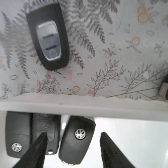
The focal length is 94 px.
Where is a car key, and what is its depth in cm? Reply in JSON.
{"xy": [77, 139], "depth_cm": 11.1}
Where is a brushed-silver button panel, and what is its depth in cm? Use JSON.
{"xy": [48, 36], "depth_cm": 10.0}
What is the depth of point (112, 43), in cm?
11.2
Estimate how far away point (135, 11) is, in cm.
10.6
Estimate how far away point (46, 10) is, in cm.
9.6
